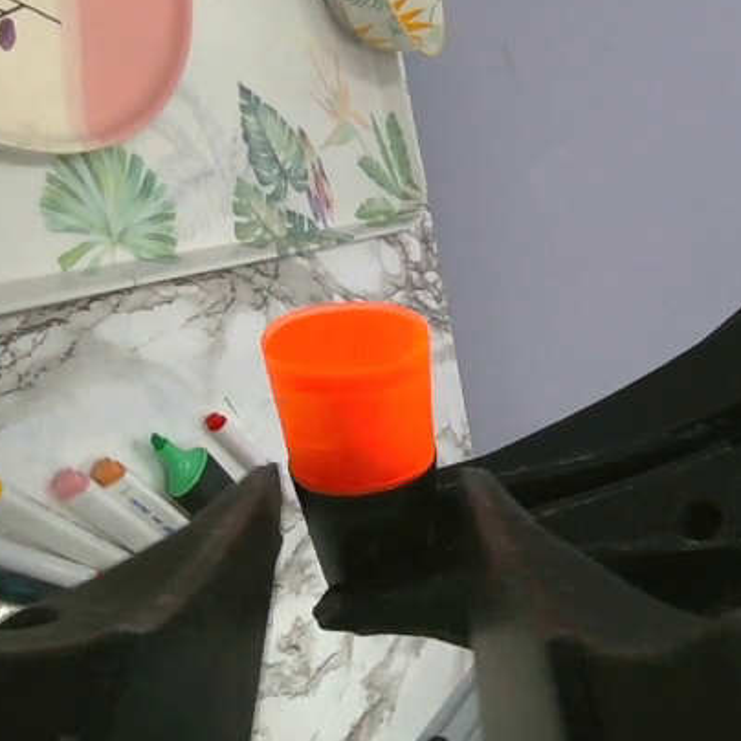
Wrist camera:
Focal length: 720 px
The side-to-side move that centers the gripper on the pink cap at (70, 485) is 12 centimetres left.
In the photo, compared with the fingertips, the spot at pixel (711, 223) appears higher.
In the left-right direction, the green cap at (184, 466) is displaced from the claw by 9 centimetres left.
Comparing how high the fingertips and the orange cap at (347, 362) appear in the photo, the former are lower.
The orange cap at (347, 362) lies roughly 4 centimetres from the fingertips.
